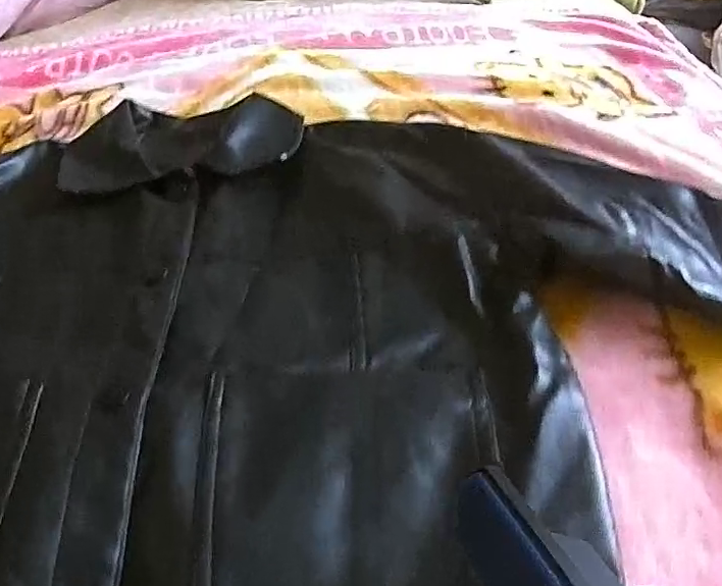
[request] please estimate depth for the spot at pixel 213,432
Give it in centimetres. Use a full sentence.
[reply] The spot at pixel 213,432 appears at a camera distance of 28.2 cm.
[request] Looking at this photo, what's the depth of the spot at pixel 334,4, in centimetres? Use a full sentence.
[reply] The spot at pixel 334,4 sits 92.2 cm from the camera.
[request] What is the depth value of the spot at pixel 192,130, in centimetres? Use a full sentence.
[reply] Relative to the camera, the spot at pixel 192,130 sits at a depth of 50.7 cm.
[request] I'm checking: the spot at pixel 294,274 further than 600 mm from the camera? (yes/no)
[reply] no
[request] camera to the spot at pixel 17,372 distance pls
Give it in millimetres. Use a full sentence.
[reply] The spot at pixel 17,372 appears at a camera distance of 302 mm.
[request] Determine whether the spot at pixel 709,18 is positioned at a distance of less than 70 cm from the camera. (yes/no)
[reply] no
